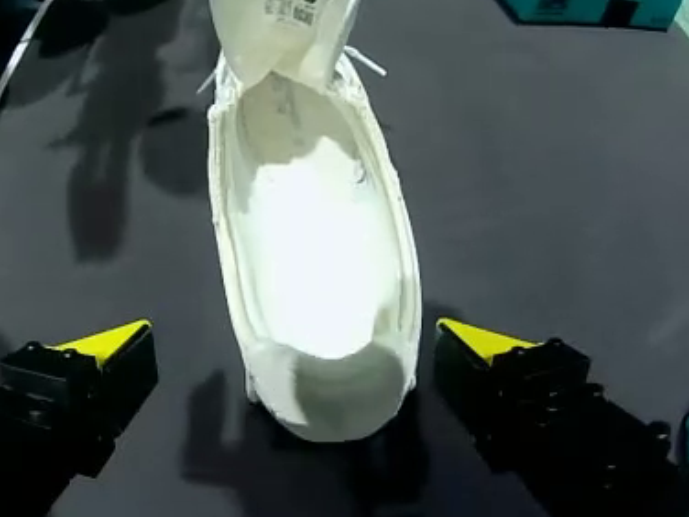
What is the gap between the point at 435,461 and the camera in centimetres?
20.0

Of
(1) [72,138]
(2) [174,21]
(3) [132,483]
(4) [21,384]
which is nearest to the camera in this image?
(4) [21,384]

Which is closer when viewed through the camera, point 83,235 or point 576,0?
point 83,235

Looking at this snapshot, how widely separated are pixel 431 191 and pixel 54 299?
11.16 inches

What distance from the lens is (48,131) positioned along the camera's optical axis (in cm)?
28.3

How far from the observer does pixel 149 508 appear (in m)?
0.185

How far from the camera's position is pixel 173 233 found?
246mm

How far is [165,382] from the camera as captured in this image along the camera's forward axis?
0.214m

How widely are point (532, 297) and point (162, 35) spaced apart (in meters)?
0.414

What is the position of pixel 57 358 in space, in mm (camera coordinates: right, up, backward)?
(-61, -25, -67)

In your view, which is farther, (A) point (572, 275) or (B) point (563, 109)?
(B) point (563, 109)

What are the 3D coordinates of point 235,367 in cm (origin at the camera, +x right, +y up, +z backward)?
(-6.2, -6.6, -21.8)

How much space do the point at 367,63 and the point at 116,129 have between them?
0.223 meters

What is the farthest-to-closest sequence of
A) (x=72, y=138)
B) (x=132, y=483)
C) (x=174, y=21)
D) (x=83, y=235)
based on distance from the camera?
(x=174, y=21) > (x=72, y=138) > (x=83, y=235) > (x=132, y=483)

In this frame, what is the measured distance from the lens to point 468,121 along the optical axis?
10.91 inches

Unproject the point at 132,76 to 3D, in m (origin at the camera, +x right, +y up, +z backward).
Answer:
(-0.202, 0.171, -0.303)

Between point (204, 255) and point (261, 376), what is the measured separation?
0.464ft

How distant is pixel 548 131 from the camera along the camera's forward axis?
0.275 m

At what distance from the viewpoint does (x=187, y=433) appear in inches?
8.02

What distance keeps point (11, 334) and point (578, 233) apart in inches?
16.87

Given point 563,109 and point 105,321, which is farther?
point 563,109

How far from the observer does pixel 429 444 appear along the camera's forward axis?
203 mm

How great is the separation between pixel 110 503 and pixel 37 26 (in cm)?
61.1
